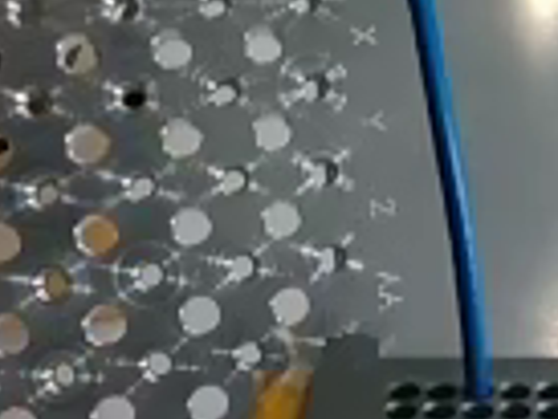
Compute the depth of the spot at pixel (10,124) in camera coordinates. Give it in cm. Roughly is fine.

I'd say 28cm.

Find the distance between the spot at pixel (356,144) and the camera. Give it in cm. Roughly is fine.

28cm or so.

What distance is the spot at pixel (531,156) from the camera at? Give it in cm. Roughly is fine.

I'd say 28cm.

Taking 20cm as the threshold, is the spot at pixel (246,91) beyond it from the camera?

Yes

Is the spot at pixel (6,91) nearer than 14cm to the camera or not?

No

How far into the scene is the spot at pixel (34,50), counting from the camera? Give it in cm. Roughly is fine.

28cm, roughly.

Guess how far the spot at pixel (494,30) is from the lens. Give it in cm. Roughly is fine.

29cm, roughly.

